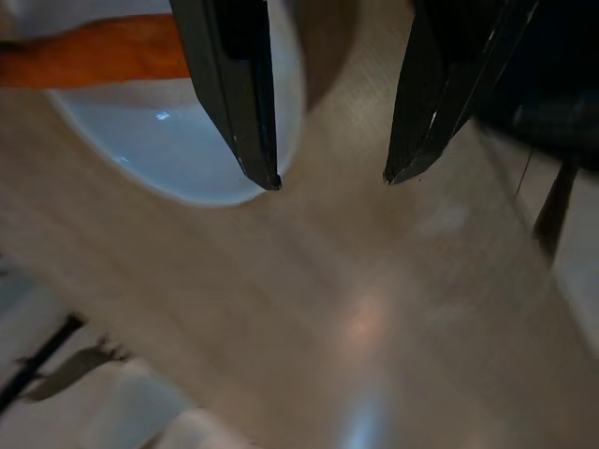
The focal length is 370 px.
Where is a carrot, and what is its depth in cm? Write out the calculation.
Pixel: (94, 58)
Edge pixels: (89, 23), (95, 85)
Size in the image = sqrt((95 - 89)**2 + (85 - 23)**2) = 62 px
Physical size ~ 2.9 cm
Depth = focal length * physical size / size in the image = 370 * 2.9 / 62 = 17.3 cm
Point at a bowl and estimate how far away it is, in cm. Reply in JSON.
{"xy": [179, 140], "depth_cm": 24.0}
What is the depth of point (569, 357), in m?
0.28
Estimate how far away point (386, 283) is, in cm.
30.6
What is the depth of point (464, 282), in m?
0.27
